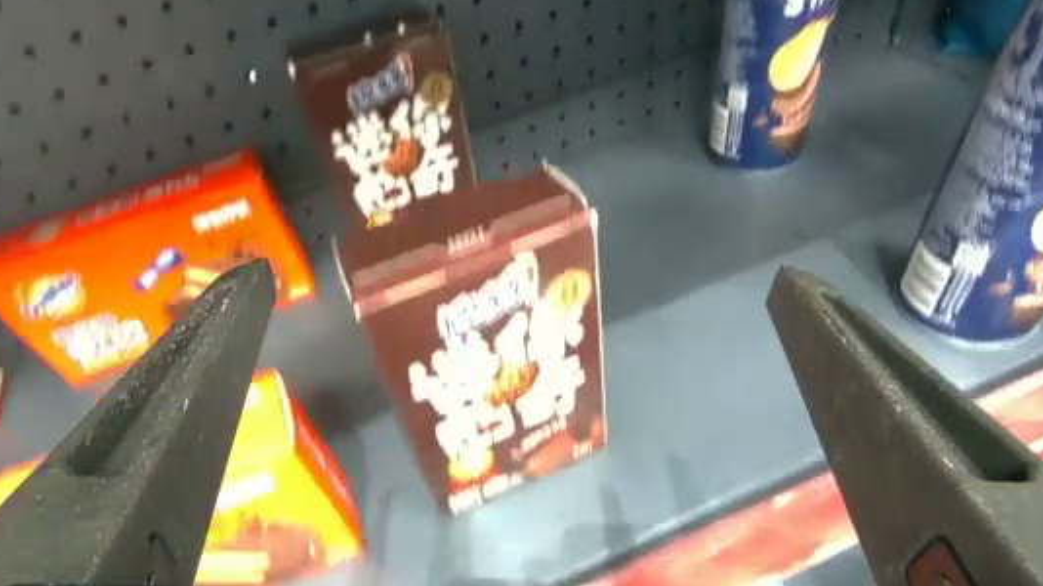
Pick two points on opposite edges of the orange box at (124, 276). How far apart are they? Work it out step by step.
True size ≈ 18.1 cm
Endpoints: (6, 324), (283, 213)
Apparent size = √((283 − 6)² + (324 − 213)²) = 298 px
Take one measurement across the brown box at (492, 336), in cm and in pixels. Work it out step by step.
True size ≈ 8.7 cm
Endpoints: (386, 380), (599, 292)
Apparent size = √((599 − 386)² + (380 − 292)²) = 230 px
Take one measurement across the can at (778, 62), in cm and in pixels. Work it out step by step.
True size ≈ 6.2 cm
Endpoints: (719, 55), (820, 68)
Apparent size = √((820 − 719)² + (68 − 55)²) = 102 px
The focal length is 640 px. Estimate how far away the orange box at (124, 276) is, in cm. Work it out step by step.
Depth = focal length × true size ÷ apparent size = 640 × 18.1 ÷ 298 = 38.9 cm
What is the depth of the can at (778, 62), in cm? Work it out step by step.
Depth = focal length × true size ÷ apparent size = 640 × 6.2 ÷ 102 = 38.9 cm
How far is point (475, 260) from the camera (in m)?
0.212
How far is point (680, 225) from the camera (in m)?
0.434
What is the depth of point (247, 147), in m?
0.407
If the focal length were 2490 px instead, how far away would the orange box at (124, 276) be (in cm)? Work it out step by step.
Depth = focal length × true size ÷ apparent size = 2490 × 18.1 ÷ 298 = 151.2 cm
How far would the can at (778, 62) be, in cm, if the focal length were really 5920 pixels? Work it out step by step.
Depth = focal length × true size ÷ apparent size = 5920 × 6.2 ÷ 102 = 359.8 cm
